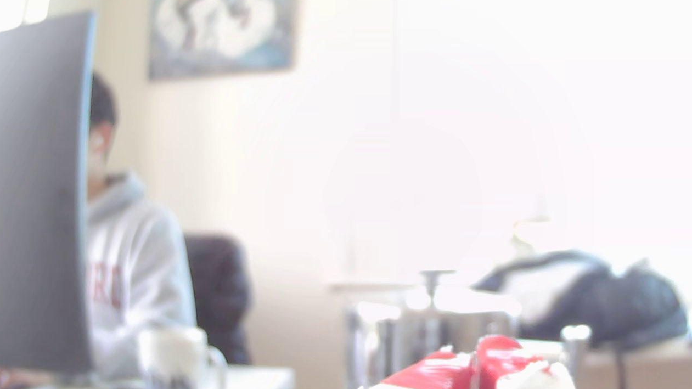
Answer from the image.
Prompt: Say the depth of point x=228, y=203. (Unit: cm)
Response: Roughly 169.9 centimeters.

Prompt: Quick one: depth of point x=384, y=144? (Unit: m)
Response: Roughly 1.633 meters.

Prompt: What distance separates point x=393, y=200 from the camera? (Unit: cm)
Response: Roughly 162.6 centimeters.

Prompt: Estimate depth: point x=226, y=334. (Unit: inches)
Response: Roughly 50.9 inches.

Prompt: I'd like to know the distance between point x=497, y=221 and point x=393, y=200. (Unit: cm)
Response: Roughly 25.2 centimeters.

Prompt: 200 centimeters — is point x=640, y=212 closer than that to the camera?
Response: Yep.

